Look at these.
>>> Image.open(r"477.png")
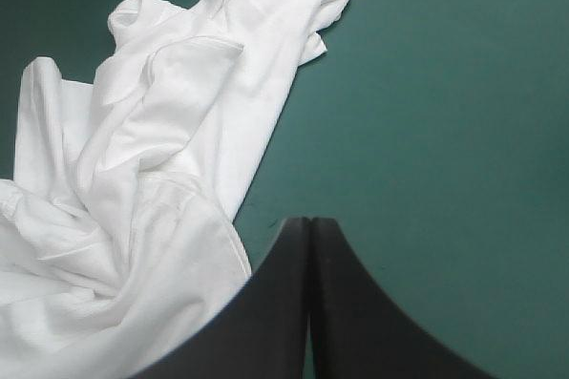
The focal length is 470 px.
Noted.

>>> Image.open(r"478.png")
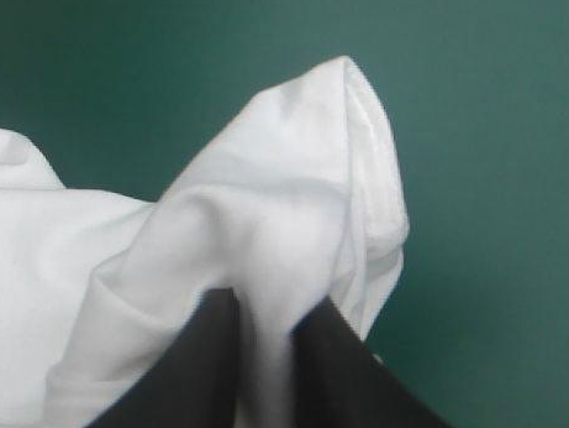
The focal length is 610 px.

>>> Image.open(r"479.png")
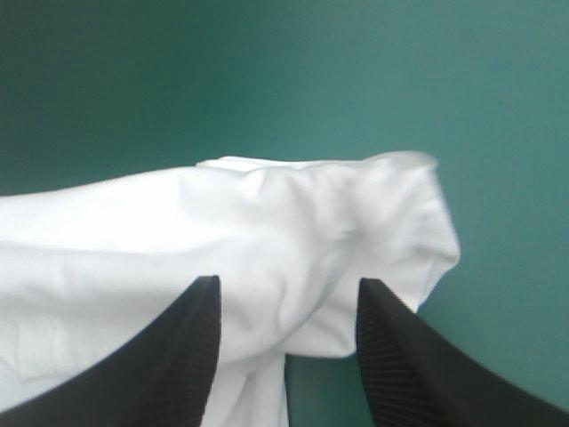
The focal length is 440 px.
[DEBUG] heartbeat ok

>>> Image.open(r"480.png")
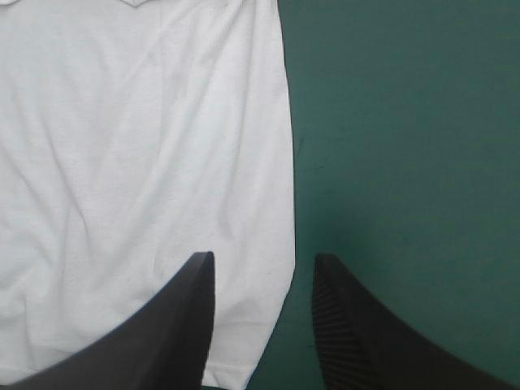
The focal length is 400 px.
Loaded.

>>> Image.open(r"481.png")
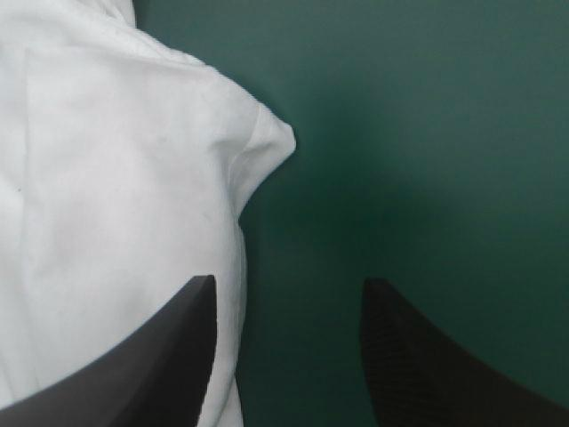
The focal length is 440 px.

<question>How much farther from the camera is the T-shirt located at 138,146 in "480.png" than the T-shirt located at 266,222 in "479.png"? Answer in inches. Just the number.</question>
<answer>6.7</answer>
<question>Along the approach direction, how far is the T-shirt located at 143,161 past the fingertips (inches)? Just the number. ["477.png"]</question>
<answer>9.0</answer>
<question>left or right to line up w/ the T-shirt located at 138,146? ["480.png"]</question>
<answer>left</answer>
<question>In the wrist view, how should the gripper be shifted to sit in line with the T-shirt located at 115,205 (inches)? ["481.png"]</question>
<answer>left: 2.7; up: 0.3</answer>
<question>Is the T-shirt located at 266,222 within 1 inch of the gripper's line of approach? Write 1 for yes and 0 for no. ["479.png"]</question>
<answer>1</answer>
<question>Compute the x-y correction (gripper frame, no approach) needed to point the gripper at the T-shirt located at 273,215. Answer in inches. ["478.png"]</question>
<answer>right: 0.0; up: 1.1</answer>
